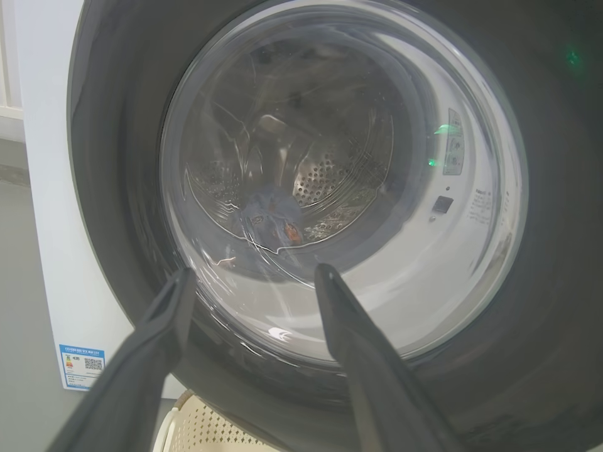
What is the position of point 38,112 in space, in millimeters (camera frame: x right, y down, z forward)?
(-254, -110, 258)

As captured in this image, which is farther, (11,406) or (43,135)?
(11,406)

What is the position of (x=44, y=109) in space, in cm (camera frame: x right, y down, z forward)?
(-24.7, -11.3, 25.8)

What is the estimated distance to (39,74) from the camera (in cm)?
24.3

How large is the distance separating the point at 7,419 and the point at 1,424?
0.010 m

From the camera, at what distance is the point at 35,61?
0.238 m

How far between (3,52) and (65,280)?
0.839 metres

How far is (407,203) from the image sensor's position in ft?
1.330

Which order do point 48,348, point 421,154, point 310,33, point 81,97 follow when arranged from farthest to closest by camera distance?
point 48,348 → point 421,154 → point 310,33 → point 81,97

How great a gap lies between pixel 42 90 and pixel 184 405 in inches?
16.01

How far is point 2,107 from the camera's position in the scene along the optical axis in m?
0.783

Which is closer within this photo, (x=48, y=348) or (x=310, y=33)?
(x=310, y=33)

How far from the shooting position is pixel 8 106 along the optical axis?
78.5 cm

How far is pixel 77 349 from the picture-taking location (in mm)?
417

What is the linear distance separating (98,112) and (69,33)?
0.278 ft

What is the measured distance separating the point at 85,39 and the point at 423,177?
37.1 centimetres

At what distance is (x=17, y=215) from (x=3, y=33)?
1.643 ft

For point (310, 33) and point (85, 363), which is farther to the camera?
point (85, 363)

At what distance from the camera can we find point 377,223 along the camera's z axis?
0.420m

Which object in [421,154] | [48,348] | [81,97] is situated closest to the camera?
[81,97]

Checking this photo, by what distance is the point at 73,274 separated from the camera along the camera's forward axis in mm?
352

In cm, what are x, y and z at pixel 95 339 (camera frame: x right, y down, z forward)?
(-30.0, 16.7, 41.0)

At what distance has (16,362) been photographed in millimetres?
470
